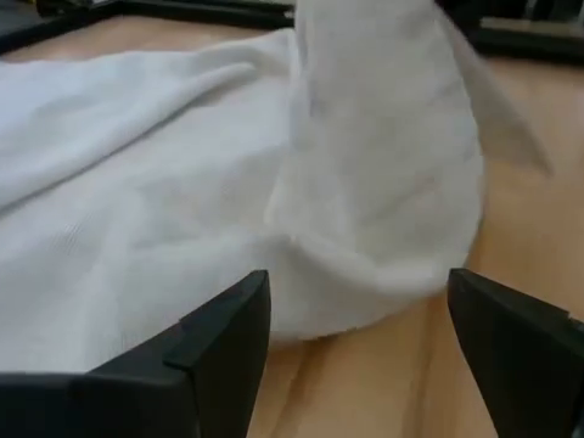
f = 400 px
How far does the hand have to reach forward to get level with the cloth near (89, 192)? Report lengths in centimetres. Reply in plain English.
Along where the gripper points, the separation between its tips and the cloth near (89, 192) is 14.6 cm.

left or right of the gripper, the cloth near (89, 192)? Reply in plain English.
To line up with the cloth near (89, 192), the gripper must shift left.

